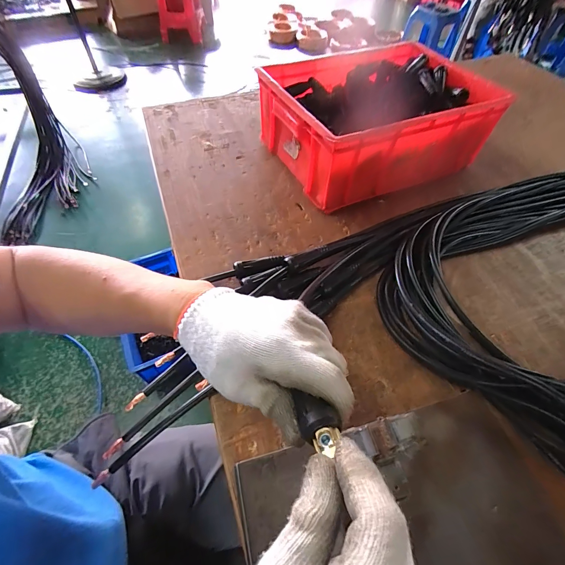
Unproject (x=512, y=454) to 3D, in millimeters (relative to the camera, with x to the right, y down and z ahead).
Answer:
(249, 187, 342)

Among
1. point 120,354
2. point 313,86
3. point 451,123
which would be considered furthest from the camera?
point 120,354

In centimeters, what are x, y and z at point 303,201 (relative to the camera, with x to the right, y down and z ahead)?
(4.0, -15.5, 60.2)

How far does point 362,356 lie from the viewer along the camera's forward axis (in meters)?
0.422

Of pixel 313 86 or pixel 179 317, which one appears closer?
pixel 179 317

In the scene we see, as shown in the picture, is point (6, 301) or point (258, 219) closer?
point (6, 301)

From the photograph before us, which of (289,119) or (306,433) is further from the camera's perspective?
(289,119)

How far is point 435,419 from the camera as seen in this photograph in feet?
1.172

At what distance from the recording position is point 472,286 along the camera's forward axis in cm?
49.1

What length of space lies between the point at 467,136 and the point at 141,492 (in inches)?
31.30

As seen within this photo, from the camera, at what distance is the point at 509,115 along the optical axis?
77.3 centimetres

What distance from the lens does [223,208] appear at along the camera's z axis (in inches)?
22.88

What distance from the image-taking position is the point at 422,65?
2.209 ft

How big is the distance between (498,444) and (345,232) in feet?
1.182

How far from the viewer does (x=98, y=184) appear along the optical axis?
188.5cm

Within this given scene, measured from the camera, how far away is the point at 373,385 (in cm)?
39.7

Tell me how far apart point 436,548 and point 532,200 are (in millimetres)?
583

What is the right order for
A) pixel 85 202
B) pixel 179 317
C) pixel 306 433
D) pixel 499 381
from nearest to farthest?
1. pixel 306 433
2. pixel 179 317
3. pixel 499 381
4. pixel 85 202

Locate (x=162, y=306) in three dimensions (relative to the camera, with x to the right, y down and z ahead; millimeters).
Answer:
(-102, 20, 268)

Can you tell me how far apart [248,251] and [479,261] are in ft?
1.241

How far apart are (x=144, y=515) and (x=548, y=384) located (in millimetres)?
501

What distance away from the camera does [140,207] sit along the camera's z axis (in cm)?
177.4

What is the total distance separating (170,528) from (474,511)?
1.150ft
